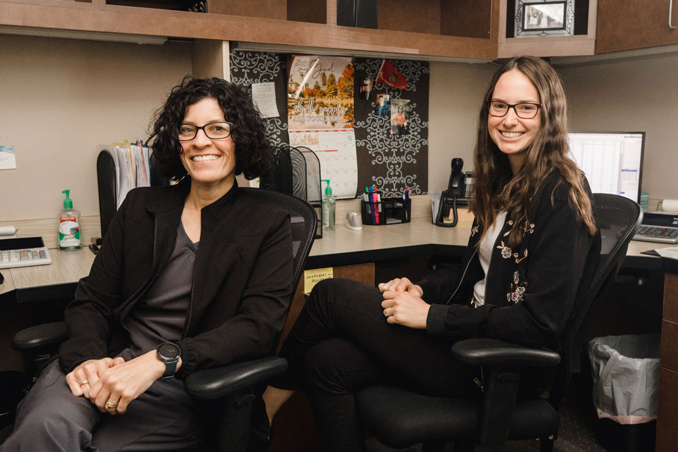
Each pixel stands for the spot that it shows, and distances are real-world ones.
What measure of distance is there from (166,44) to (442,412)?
66.5 inches

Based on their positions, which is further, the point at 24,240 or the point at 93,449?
the point at 24,240

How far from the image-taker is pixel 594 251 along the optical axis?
132cm

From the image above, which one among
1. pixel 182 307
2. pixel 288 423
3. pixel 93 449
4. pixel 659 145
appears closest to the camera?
pixel 93 449

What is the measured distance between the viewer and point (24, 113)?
2045 mm

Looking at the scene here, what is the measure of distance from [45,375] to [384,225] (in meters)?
1.51

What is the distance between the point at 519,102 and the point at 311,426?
123 cm

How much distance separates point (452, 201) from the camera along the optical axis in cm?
247

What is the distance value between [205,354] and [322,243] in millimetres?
925

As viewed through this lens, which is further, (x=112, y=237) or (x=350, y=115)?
(x=350, y=115)

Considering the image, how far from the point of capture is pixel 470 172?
260cm

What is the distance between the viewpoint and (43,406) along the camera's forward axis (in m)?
1.10

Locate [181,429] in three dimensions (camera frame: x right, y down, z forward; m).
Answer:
(-0.32, 0.41, 1.19)

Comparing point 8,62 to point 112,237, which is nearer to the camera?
point 112,237

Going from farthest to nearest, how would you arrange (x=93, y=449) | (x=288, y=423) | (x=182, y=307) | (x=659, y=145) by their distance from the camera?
1. (x=659, y=145)
2. (x=288, y=423)
3. (x=182, y=307)
4. (x=93, y=449)

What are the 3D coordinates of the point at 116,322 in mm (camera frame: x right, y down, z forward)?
(-535, 233, 1404)

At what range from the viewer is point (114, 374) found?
112cm

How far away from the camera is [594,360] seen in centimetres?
214

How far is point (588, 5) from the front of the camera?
2256 millimetres

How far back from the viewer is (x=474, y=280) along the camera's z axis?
5.23 feet

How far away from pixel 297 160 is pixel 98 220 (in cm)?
77

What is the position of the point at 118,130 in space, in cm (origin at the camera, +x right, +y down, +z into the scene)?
(-83, -36, 218)

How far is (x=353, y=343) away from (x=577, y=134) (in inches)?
56.4
